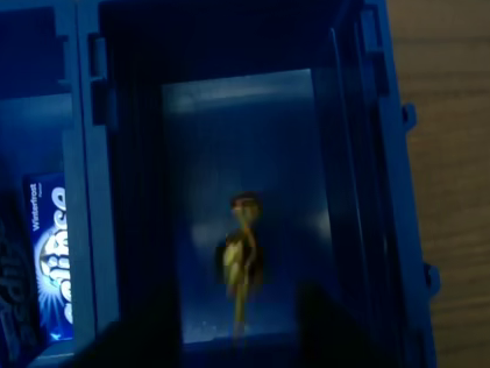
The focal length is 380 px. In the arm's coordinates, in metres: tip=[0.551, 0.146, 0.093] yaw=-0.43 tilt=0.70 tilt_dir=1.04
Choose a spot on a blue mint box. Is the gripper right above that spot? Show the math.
Blue mint box: at (43, 185)
Where the gripper would land: (245, 236)
Error right in the picture ≈ -0.096 m
Error up in the picture ≈ 0.025 m
Picture right, in the arm's axes = (cos(yaw), sin(yaw)) = (cos(-0.43), sin(-0.43)) = (0.909, -0.417)
Picture up, in the arm's axes = (-sin(yaw), cos(yaw)) = (0.417, 0.909)
Move = error right * picture right + error up * picture up = -0.096 * (0.909, -0.417) + 0.025 * (0.417, 0.909) = (-0.077, 0.063) m
New position = tip + move = (0.551, 0.146) + (-0.077, 0.063) = (0.474, 0.209) m
Length of the move = sqrt((-0.077)^2 + 0.063^2) = 0.099 m
Lined up (within 0.02 m)? 0.099 >= 0.02, so no
